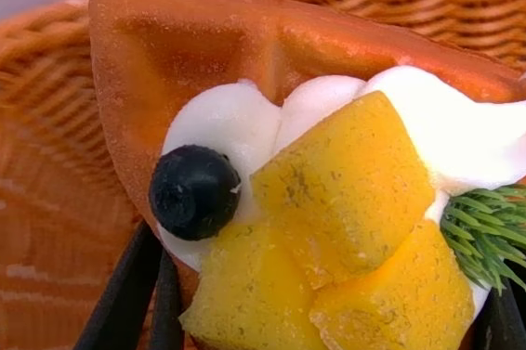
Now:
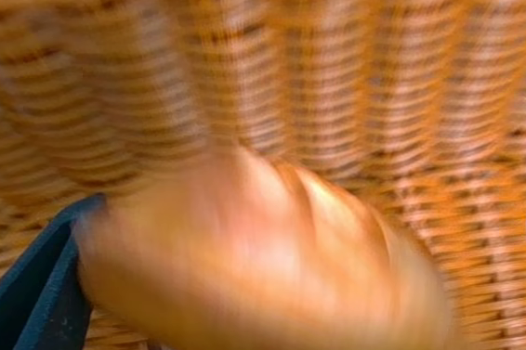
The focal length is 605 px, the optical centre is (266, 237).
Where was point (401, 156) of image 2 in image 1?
hidden
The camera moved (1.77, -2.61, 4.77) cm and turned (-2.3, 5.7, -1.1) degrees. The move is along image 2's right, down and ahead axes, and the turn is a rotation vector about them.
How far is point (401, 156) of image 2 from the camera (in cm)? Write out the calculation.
Match in image 1: hidden, so can't triangulate
Depth ≈ 21.0 cm
